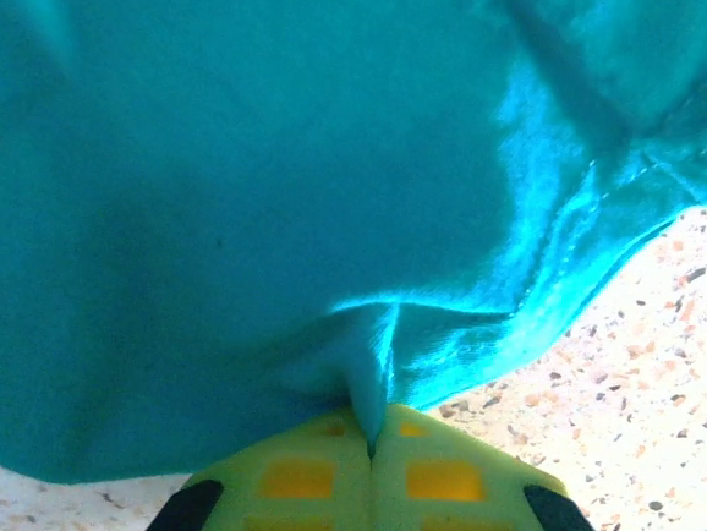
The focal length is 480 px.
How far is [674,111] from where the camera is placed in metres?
0.077

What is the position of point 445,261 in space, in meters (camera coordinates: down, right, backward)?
(-0.001, 0.016, -0.083)

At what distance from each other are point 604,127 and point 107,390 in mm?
101

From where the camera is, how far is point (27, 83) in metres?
0.073

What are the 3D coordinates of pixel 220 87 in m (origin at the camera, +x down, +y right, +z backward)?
(-0.028, -0.021, -0.075)

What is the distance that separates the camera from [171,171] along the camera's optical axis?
78mm

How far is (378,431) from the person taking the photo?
0.078 metres

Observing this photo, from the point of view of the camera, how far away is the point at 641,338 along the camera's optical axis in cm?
9.4

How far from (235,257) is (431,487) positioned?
4.8 centimetres

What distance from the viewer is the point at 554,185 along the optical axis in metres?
0.082

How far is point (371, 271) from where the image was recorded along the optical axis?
0.084 meters

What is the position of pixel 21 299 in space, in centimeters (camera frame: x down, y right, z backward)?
(0.6, -5.8, -8.4)

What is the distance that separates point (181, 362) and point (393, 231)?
0.150 feet

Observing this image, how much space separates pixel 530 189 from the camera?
81mm

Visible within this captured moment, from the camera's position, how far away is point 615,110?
7.8 centimetres

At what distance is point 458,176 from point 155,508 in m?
0.089

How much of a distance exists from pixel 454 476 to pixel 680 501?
7.6 centimetres

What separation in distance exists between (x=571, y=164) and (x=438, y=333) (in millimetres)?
38

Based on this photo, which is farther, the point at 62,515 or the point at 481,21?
the point at 62,515
